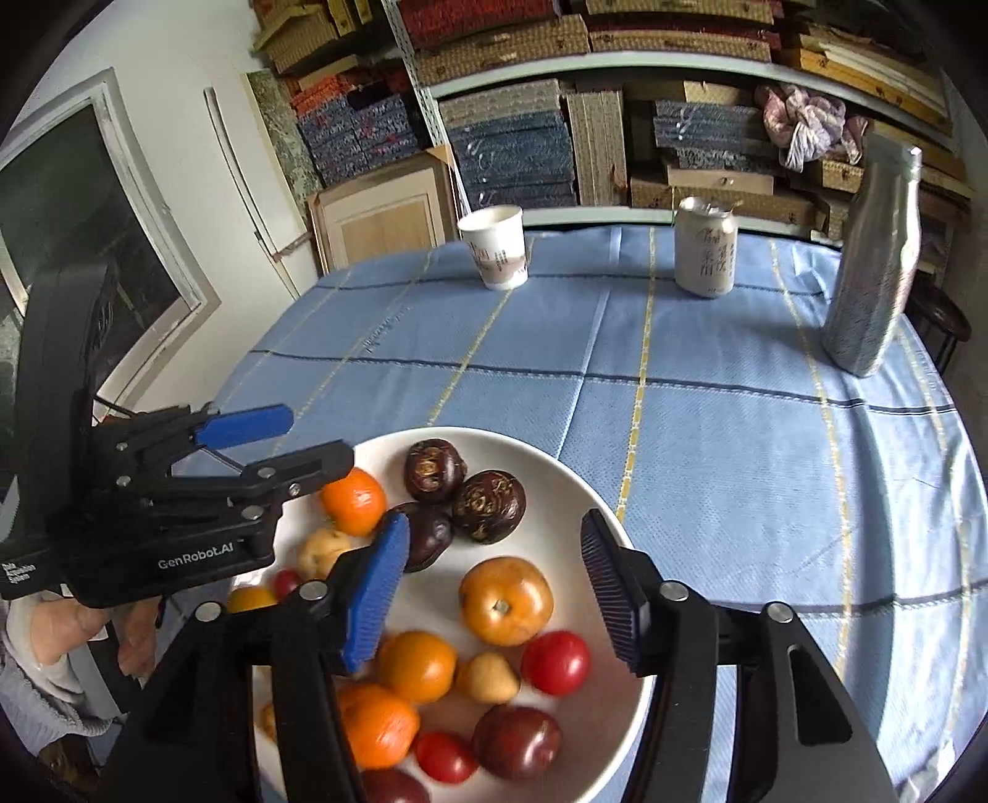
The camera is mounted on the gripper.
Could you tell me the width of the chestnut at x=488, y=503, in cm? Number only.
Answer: 3.9
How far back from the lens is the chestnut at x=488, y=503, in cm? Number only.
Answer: 20.5
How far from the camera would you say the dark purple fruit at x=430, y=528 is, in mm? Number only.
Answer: 207
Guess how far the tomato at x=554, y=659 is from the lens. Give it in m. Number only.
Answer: 0.141
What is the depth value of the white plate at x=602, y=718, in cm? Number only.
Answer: 12.6
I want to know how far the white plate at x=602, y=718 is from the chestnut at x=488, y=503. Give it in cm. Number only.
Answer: 12.8
